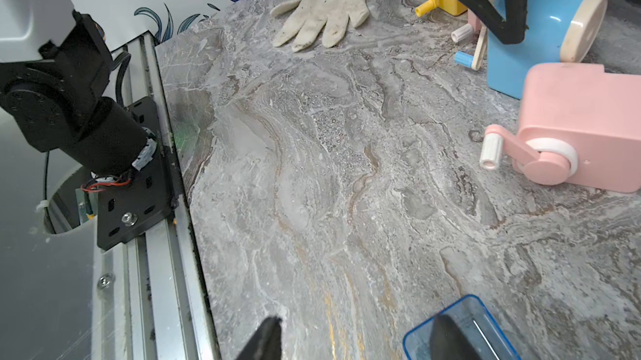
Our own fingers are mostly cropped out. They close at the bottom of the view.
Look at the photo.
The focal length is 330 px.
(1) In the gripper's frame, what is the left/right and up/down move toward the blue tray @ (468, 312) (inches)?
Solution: 2.6 inches to the right and 3.4 inches down
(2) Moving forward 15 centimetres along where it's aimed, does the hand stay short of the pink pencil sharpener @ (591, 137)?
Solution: no
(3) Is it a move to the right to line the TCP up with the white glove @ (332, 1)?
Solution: no
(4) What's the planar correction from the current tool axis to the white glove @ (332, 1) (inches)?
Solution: 1.6 inches to the left and 2.3 inches up
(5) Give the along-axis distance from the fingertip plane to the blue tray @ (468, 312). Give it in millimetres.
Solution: 77 millimetres
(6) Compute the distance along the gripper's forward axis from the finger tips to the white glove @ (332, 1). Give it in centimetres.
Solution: 43.5 centimetres
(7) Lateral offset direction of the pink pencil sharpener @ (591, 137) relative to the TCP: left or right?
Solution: right
